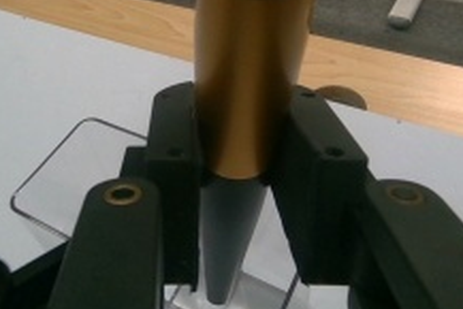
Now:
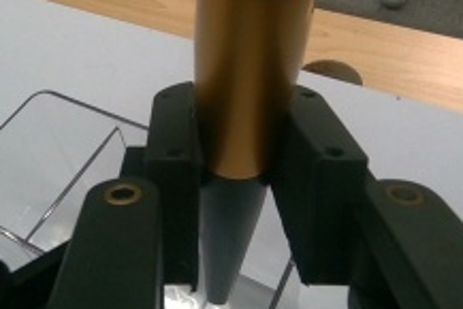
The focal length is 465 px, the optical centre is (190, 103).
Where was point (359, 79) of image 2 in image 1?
[363, 104]
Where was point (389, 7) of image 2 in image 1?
[397, 28]
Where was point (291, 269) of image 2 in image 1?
[296, 271]
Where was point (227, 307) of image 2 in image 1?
[242, 308]
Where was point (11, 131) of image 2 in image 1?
[63, 152]
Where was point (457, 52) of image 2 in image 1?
[454, 78]
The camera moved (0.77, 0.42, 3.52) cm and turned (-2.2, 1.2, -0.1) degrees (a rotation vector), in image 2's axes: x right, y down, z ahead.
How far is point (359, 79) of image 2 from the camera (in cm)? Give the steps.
Match in image 1: (363, 104)
Lens distortion: small
Without the rotation = (363, 104) rotated by (2.2, -1.2, 0.1) degrees = (352, 86)
Disparity in x = 352 - 359 = -7 px, too small to triangulate
Depth by eye ≈ 35.0 cm
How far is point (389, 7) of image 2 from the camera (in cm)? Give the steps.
Match in image 1: (397, 28)
Lens distortion: small
Without the rotation = (397, 28) rotated by (2.2, -1.2, 0.1) degrees = (387, 11)
Disparity in y = 11 - 7 = 4 px, too small to triangulate
Depth by eye ≈ 143.0 cm
